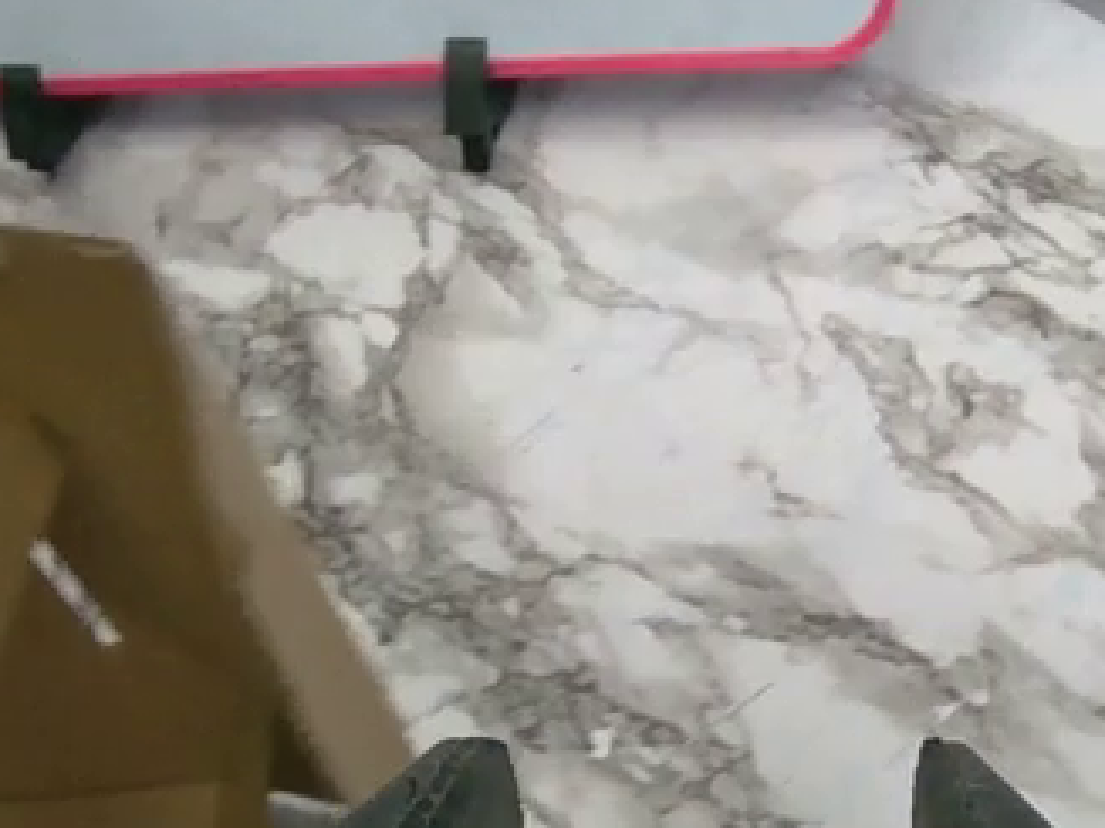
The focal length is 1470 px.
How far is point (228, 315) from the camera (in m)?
0.460
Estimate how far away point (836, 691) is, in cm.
37.3
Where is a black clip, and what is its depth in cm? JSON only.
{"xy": [481, 99], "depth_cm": 47.0}
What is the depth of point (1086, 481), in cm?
40.4
